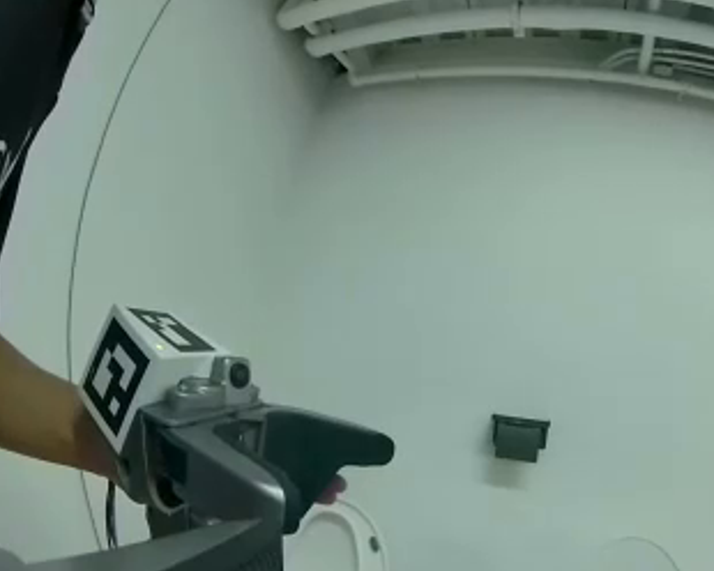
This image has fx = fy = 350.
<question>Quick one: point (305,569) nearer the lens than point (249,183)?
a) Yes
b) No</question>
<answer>a)</answer>
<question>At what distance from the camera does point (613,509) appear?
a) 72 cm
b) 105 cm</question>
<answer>a)</answer>
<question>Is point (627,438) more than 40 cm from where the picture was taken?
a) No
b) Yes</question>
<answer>b)</answer>
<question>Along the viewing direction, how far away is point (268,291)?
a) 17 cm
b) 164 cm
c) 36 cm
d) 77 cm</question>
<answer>b)</answer>
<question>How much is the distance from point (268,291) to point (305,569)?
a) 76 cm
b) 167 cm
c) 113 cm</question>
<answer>c)</answer>
